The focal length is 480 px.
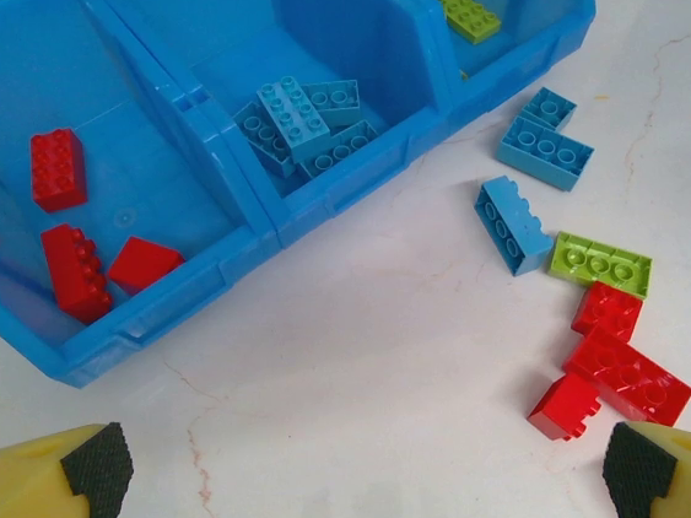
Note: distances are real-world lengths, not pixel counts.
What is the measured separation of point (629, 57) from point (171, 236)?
0.421 m

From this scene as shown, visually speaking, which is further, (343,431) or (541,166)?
(541,166)

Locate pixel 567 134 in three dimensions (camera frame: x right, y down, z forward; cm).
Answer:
(18.1, -10.1, 38.9)

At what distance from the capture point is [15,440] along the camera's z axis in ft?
1.002

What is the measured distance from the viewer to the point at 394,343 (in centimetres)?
32.0

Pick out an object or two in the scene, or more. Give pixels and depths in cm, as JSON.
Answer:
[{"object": "red bricks", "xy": [625, 373], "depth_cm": 28.2}]

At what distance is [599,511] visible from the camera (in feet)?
0.879

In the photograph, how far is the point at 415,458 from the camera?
0.942 ft

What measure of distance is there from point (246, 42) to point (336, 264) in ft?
0.798

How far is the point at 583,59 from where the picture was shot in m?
0.426

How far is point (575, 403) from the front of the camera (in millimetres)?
268

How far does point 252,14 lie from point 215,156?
23.6 centimetres

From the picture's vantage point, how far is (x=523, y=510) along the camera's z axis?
0.889ft

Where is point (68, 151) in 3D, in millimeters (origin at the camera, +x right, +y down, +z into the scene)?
(-215, -83, 378)

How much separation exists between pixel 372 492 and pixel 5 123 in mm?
380

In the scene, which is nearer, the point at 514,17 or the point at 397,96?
the point at 397,96

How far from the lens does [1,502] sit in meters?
0.065

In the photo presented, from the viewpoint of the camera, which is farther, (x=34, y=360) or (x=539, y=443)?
(x=539, y=443)
